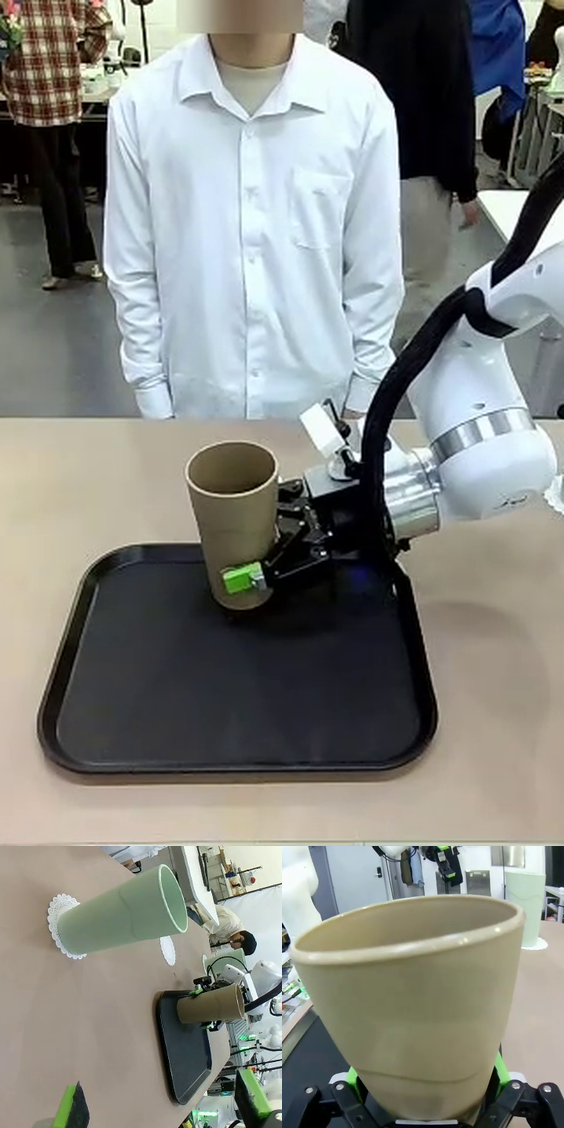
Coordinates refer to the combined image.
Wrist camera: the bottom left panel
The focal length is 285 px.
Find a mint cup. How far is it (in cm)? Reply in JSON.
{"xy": [124, 915], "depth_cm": 31.8}
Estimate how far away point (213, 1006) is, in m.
0.667
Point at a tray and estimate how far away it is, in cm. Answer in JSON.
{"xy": [181, 1054], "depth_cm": 67.2}
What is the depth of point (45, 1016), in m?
0.312
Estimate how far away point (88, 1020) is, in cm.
38.7
